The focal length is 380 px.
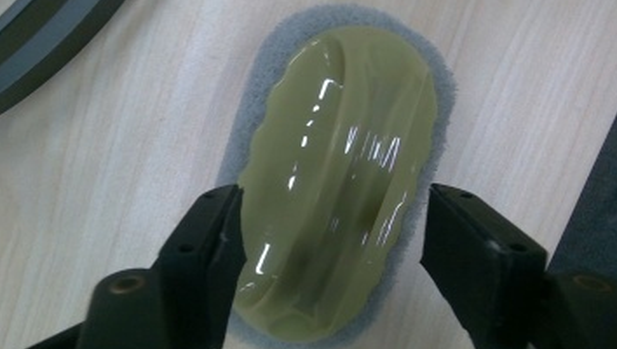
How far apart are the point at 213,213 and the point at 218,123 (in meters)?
0.082

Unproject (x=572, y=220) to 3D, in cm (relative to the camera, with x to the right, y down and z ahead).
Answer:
(17.9, 3.1, 26.0)

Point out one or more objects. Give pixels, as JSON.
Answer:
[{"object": "glossy olive handle", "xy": [337, 178]}]

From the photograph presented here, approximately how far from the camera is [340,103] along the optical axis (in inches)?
4.23

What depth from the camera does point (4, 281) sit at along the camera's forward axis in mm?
154

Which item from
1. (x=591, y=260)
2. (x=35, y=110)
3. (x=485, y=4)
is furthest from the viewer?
(x=591, y=260)

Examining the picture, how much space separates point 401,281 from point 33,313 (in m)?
0.164

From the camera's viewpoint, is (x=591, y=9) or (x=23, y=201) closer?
(x=23, y=201)

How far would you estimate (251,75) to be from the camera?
0.525ft

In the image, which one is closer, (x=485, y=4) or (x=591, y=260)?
(x=485, y=4)

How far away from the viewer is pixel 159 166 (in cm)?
15.8

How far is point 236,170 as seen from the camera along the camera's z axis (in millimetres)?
163

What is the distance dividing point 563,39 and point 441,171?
8.1cm

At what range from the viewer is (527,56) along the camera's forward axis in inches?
6.89

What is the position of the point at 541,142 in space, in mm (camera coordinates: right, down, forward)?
(108, -15, 180)

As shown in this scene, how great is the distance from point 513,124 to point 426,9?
6.6 cm

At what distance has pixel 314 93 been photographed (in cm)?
11.2

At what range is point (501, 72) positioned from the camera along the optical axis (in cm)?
17.4
